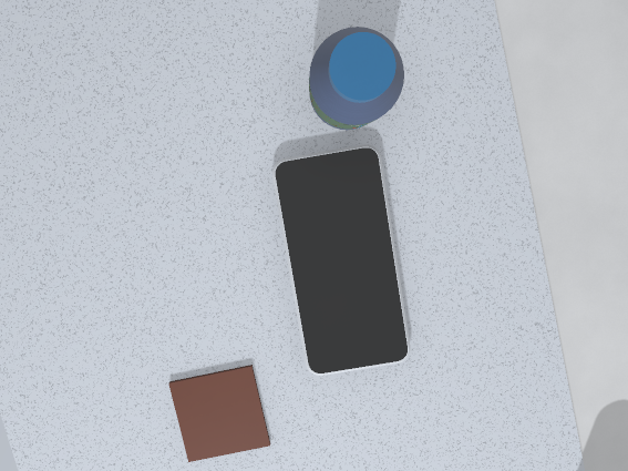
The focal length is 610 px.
Measure how far the phone @ x=341, y=259 and the tile @ x=219, y=413 are from each other.
Taking depth into account, the phone @ x=341, y=259 and the tile @ x=219, y=413 are 13.2 cm apart.
Estimate how far from the lens the tile @ x=219, y=413 is.
From the viewpoint of this photo, the tile @ x=219, y=413 is 40.4 cm away.
Which is further into the scene, the bottle @ x=354, y=78 or the phone @ x=341, y=259?
Between the phone @ x=341, y=259 and the bottle @ x=354, y=78, the one that lies farther from the camera is the phone.
please estimate depth for the point at x=11, y=460
Measured from the camera, the point at x=11, y=460 is 128.5 cm away.
How far is the point at x=88, y=439 from where the picture was taken?
The point at x=88, y=439 lies at roughly 40.9 cm from the camera.
the camera and the point at x=483, y=106 more than 20 cm apart?
Yes.
Distance of the point at x=129, y=416 from the lens?
The estimated depth of the point at x=129, y=416 from the camera is 40.7 cm.
